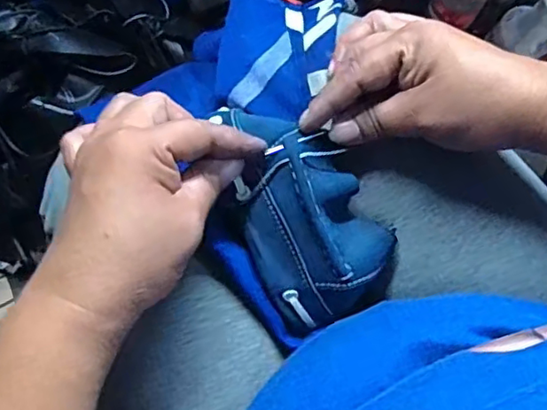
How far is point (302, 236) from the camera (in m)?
0.32
